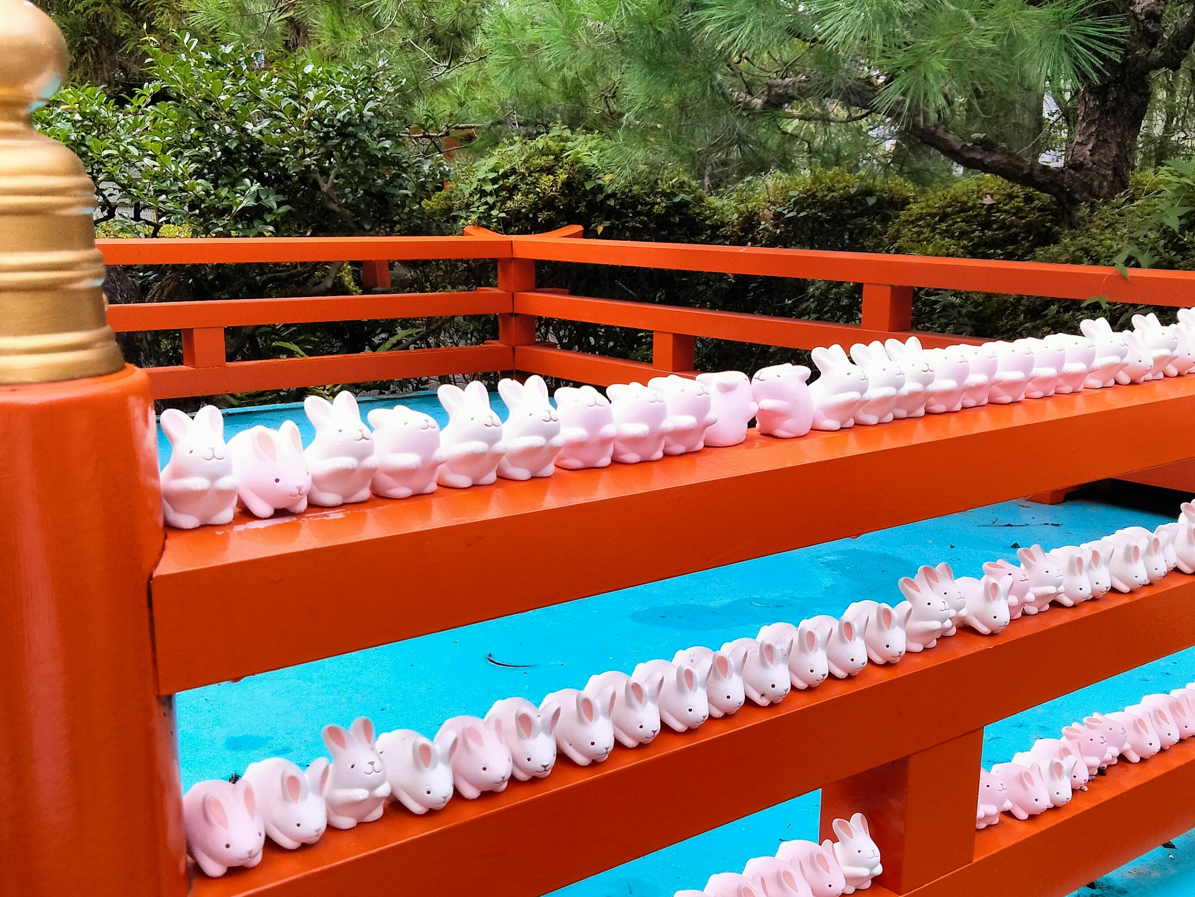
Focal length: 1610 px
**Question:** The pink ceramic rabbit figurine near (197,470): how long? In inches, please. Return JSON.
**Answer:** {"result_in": 2.4}

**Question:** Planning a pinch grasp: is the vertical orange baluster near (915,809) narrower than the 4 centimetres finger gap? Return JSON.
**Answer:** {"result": false}

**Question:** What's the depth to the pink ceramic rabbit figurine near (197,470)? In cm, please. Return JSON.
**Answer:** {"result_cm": 85.6}

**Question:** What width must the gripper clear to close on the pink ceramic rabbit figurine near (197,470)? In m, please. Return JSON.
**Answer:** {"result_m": 0.039}

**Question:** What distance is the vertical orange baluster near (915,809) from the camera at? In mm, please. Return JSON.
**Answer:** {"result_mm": 1129}

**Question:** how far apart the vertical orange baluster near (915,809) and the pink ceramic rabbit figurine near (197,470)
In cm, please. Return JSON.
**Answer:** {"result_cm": 55.3}

